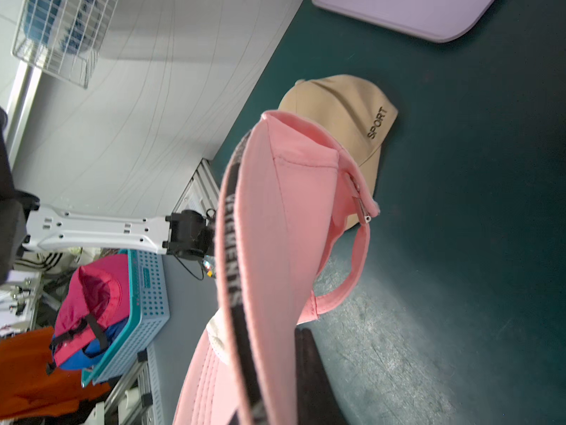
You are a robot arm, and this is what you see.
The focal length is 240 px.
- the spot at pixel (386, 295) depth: 328 millimeters
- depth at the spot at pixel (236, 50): 585 millimeters
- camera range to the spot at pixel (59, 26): 347 millimeters
